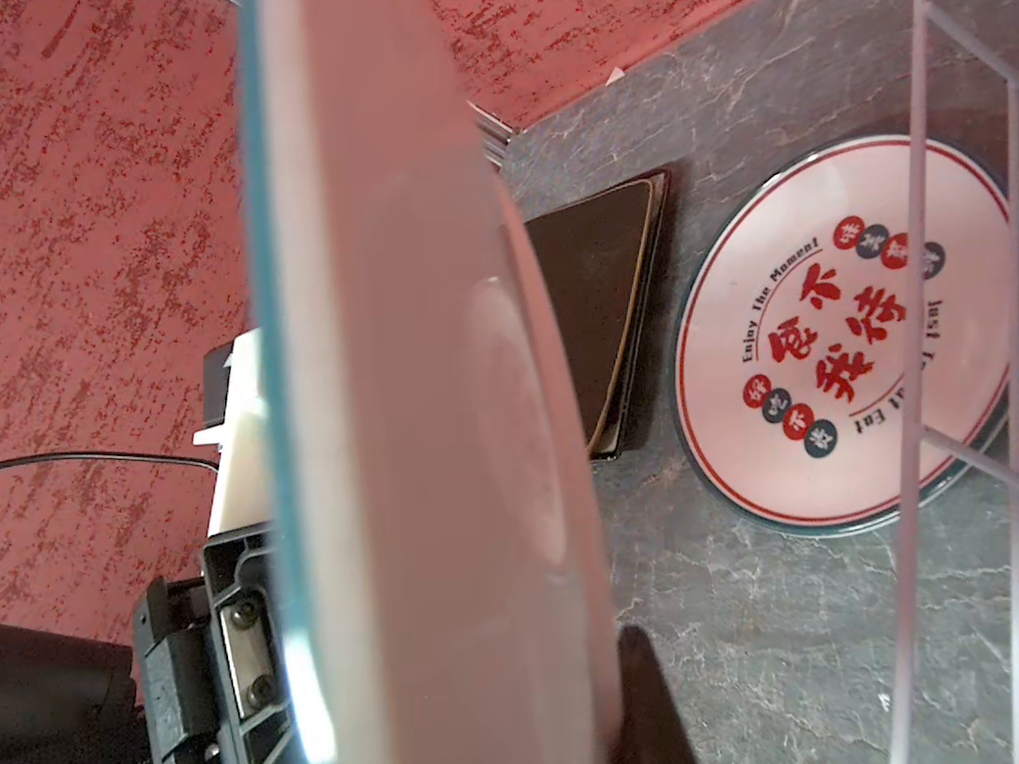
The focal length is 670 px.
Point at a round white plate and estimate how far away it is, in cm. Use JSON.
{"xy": [796, 319], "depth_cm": 37.4}
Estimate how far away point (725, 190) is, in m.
0.470
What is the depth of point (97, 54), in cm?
63.9
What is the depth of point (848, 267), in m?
0.358
